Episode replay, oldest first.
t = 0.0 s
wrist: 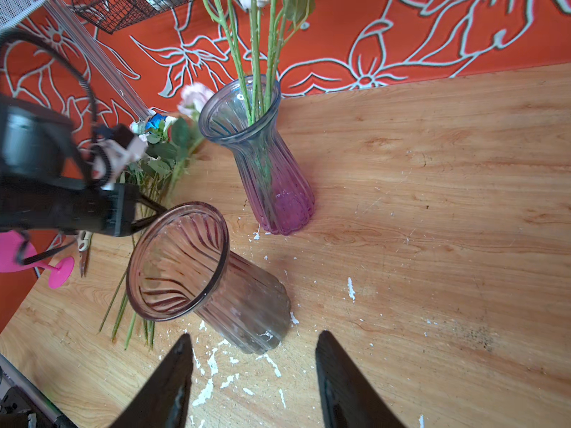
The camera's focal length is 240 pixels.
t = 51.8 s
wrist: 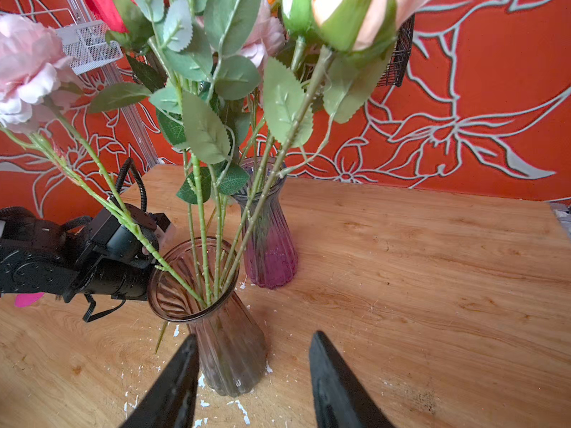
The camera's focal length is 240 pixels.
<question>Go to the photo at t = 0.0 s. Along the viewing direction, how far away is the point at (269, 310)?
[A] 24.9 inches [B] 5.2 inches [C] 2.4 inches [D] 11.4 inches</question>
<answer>D</answer>
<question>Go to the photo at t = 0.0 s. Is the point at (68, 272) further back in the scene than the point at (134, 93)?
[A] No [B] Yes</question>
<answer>A</answer>
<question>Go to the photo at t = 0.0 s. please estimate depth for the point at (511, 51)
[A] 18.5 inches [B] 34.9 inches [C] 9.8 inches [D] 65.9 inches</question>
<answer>A</answer>
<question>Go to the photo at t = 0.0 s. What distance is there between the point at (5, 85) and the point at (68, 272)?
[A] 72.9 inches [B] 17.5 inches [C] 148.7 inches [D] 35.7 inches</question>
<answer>B</answer>
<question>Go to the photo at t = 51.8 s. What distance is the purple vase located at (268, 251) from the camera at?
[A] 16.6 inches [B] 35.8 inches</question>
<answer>A</answer>
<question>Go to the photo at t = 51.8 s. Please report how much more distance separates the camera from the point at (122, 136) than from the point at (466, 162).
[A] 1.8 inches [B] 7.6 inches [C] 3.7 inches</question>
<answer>B</answer>
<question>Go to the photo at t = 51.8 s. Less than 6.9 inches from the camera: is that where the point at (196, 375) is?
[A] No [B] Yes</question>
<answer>B</answer>
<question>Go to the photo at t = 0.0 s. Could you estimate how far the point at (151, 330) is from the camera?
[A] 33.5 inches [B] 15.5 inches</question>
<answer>B</answer>
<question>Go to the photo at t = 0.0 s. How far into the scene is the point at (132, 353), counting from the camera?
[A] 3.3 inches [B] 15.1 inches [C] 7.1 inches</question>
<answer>B</answer>
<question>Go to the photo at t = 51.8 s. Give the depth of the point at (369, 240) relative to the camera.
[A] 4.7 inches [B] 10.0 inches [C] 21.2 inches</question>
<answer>C</answer>
